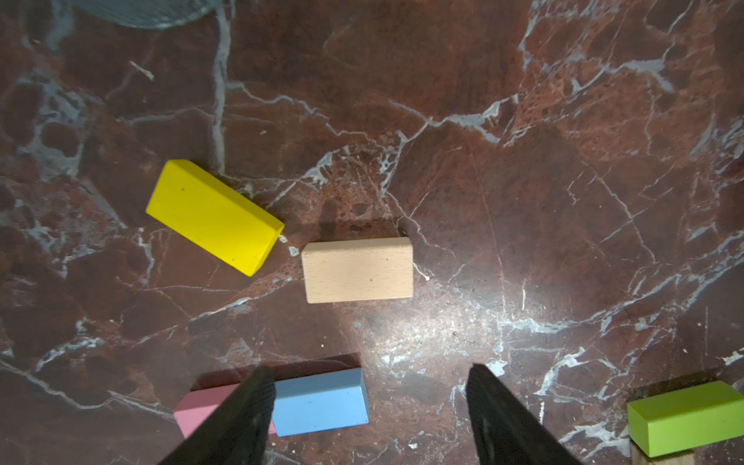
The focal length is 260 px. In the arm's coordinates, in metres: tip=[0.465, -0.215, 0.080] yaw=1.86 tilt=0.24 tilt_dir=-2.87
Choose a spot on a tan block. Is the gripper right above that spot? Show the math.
Tan block: at (352, 270)
Where the gripper would land: (370, 305)
Gap right in the picture ≈ -0.009 m
Gap up in the picture ≈ 0.020 m
Picture right, in the arm's axes = (cos(yaw), sin(yaw)) = (cos(1.86), sin(1.86)) = (-0.285, 0.958)
Picture up, in the arm's axes = (-sin(yaw), cos(yaw)) = (-0.958, -0.285)
Move = gap right * picture right + gap up * picture up = -0.009 * (-0.285, 0.958) + 0.020 * (-0.958, -0.285) = (-0.017, -0.014) m
Target = tip + move = (0.465, -0.215) + (-0.017, -0.014) = (0.448, -0.229) m
Distance to move = sqrt((-0.017)^2 + (-0.014)^2) = 0.022 m
Lined up (within 0.02 m)? 0.022 >= 0.02, so no
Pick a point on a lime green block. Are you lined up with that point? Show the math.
Lime green block: at (672, 422)
Where the gripper would land: (370, 305)
Gap right in the picture ≈ 0.191 m
Gap up in the picture ≈ -0.078 m
Picture right, in the arm's axes = (cos(yaw), sin(yaw)) = (cos(1.86), sin(1.86)) = (-0.285, 0.958)
Picture up, in the arm's axes = (-sin(yaw), cos(yaw)) = (-0.958, -0.285)
Move = gap right * picture right + gap up * picture up = 0.191 * (-0.285, 0.958) + (-0.078) * (-0.958, -0.285) = (0.020, 0.205) m
Target = tip + move = (0.465, -0.215) + (0.020, 0.205) = (0.485, -0.010) m
Distance to move = sqrt(0.020^2 + 0.205^2) = 0.206 m
Lined up (within 0.02 m)? 0.206 >= 0.02, so no
